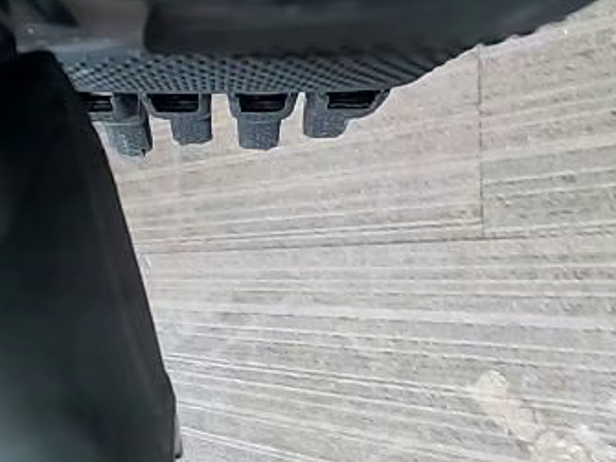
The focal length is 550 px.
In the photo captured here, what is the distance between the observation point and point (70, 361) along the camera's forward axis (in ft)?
0.165

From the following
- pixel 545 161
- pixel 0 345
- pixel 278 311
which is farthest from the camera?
pixel 278 311

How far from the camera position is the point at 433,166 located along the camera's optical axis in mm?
644

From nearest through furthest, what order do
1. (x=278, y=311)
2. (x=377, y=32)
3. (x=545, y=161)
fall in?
1. (x=377, y=32)
2. (x=545, y=161)
3. (x=278, y=311)

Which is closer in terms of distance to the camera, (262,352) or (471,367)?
(471,367)

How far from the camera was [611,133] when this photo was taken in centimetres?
56.1

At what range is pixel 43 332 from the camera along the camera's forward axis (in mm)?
48

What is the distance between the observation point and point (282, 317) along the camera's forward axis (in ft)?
2.430

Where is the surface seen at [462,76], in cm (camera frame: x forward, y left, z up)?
(62.6, -16.0, 16.4)

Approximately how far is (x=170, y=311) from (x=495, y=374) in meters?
0.472

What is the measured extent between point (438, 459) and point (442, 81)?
0.415m

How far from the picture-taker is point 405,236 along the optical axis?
0.660 meters

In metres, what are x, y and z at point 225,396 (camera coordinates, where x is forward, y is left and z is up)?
(0.785, 0.120, -0.240)

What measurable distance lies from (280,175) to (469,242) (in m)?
0.255

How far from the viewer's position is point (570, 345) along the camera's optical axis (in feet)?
1.899

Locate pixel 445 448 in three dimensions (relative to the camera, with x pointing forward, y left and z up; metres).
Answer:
(0.635, -0.149, -0.240)

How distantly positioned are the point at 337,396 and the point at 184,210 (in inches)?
13.92

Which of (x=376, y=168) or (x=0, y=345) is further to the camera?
(x=376, y=168)

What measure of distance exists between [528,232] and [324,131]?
508 mm

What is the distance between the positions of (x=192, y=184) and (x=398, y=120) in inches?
12.89

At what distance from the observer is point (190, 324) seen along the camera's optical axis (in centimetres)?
82.4

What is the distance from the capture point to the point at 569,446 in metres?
0.578

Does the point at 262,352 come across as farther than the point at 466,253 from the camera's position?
Yes
